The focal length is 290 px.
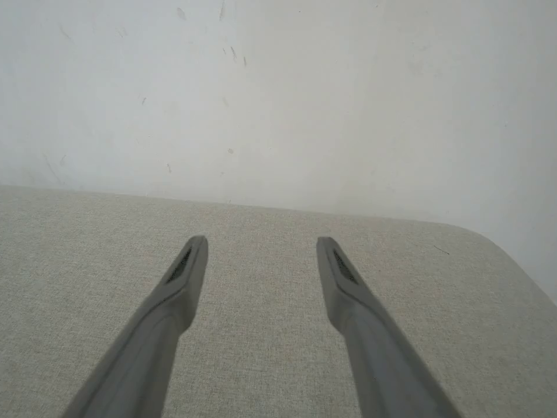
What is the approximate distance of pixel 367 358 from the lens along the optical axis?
6.6 centimetres

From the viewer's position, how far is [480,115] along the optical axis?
47.9 cm

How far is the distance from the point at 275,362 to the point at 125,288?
6.26 inches

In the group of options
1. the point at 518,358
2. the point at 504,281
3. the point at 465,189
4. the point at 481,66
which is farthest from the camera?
the point at 465,189

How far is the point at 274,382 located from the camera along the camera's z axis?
21.9cm

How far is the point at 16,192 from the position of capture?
43.7 cm

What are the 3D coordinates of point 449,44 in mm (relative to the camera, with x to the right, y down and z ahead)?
(250, -242, 427)

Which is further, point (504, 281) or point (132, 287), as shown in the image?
point (504, 281)

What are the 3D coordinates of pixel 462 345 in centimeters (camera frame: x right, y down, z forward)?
(16.9, 12.6, 27.1)

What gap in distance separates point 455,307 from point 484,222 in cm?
36.7

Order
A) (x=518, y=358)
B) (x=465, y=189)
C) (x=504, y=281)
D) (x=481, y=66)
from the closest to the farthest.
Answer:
(x=518, y=358)
(x=504, y=281)
(x=481, y=66)
(x=465, y=189)

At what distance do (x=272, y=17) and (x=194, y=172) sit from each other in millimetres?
303

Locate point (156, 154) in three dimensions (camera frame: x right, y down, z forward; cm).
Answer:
(-23.8, -10.7, 55.1)

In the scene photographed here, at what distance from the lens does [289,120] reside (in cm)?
50.3

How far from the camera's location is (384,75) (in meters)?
0.456

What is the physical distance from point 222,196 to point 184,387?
423 millimetres

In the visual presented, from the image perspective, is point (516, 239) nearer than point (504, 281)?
No

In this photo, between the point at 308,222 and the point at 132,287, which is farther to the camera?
the point at 308,222

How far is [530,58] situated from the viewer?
1.407 ft

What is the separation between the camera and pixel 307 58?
448mm

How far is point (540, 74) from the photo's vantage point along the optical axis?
439mm

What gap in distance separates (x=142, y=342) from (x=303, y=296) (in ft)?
0.790

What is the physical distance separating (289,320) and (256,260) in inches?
3.35
